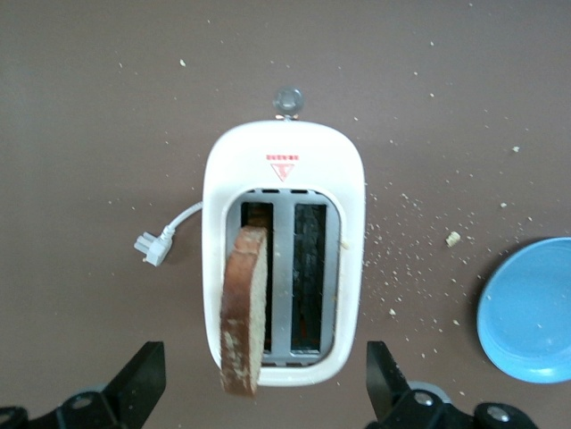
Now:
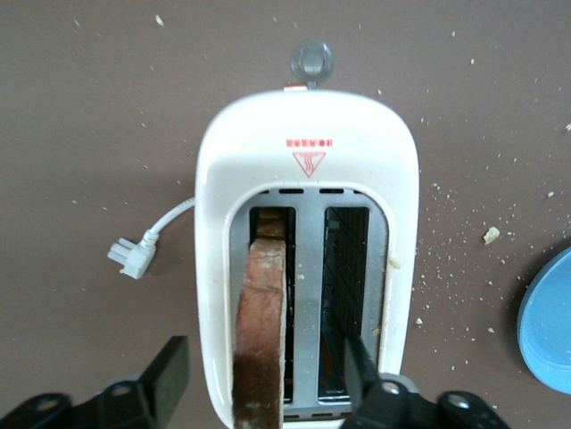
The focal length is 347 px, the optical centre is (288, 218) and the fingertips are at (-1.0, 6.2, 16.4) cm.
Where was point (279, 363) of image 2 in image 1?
[249, 295]
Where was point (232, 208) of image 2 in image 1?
[228, 202]
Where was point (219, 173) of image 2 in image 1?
[219, 177]
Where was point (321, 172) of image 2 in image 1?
[291, 178]
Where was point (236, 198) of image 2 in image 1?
[231, 195]
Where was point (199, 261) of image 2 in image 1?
[204, 242]
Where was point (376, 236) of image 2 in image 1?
[332, 226]
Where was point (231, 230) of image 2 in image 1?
[227, 218]
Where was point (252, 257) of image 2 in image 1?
[240, 235]
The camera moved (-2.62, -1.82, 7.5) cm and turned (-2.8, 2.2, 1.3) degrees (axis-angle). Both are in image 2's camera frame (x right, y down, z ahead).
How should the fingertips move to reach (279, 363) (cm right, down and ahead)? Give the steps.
Same point in image 1: (249, 295)
Lens distortion: small
With the camera's turn undone = (249, 295) rotated by (2.8, -2.2, -1.3) degrees = (237, 279)
Shift in y = 279 − 363 = -84 px
Pixels from centre = 279 − 218 = 61 px
Depth = (focal length × move down − pixels from centre × move ahead) / shift = (347 × (-1.82) − 61 × 7.5) / (-84) = (-631.54 − 457.5) / (-84) = -1089.04 / (-84) = 13.0 cm
Right of the camera = (x − centre x) × depth / focal length = (279 − 288) × 13.0 / 347 = -0.3 cm
Down from the camera = (y − centre y) × depth / focal length = (363 − 218) × 13.0 / 347 = 5.4 cm
From the fingertips = (right, down, depth) − fingertips = (-0.3, 5.4, 13.0) − (-1.0, 6.2, 16.4) = (0.7, -0.8, -3.4) cm
Between the fingers? maybe
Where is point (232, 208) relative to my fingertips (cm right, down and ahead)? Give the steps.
Same point in image 1: (228, 202)
Lens distortion: small
With the camera's turn undone = (228, 202) rotated by (2.8, -2.2, -1.3) degrees = (213, 186)
Shift in y = 186 − 208 = -22 px
Pixels from centre = 186 − 218 = -32 px
Depth = (focal length × move down − pixels from centre × move ahead) / shift = (347 × (-1.82) − (-32) × 7.5) / (-22) = (-631.54 − (-240)) / (-22) = -391.54 / (-22) = 17.8 cm
Right of the camera = (x − centre x) × depth / focal length = (232 − 288) × 17.8 / 347 = -2.9 cm
Down from the camera = (y − centre y) × depth / focal length = (208 − 218) × 17.8 / 347 = -0.5 cm
From the fingertips = (right, down, depth) − fingertips = (-2.9, -0.5, 17.8) − (-1.0, 6.2, 16.4) = (-1.9, -6.7, 1.4) cm
Between the fingers? no
